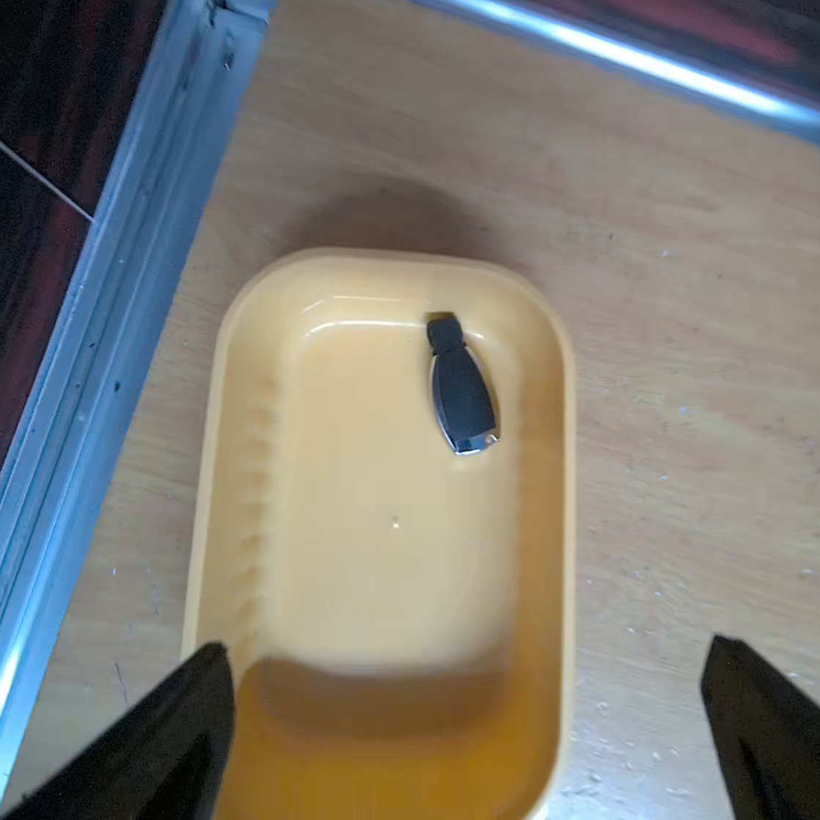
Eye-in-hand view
**Question:** Compared to the storage box at x=388, y=582, is the car key down or up on screen?
(A) up
(B) down
**Answer:** A

**Question:** Is a gripper opening of 0.7 in too small to fit around the car key?
(A) Yes
(B) No
**Answer:** A

